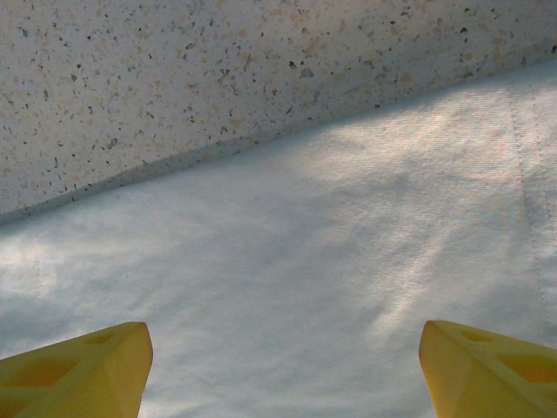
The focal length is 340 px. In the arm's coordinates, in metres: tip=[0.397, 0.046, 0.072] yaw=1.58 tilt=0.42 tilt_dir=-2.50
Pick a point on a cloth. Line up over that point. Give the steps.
Cloth: pixel (285, 267)
Where the gripper would land: (318, 275)
Error right in the image ~ -0.015 m
Error up in the image ~ 0.003 m
Image right, in the arm's axes = (cos(yaw), sin(yaw)) = (cos(1.58), sin(1.58)) = (-0.009, 1.000)
Image up, in the arm's axes = (-sin(yaw), cos(yaw)) = (-1.000, -0.009)
Move = error right * image right + error up * image up = -0.015 * (-0.009, 1.000) + 0.003 * (-1.000, -0.009) = (-0.003, -0.015) m
New position = tip + move = (0.397, 0.046) + (-0.003, -0.015) = (0.394, 0.031) m
Length of the move = sqrt((-0.003)**2 + (-0.015)**2) = 0.015 m
Lined up to begin with (within 0.02 m)? 0.015 < 0.02, so yes
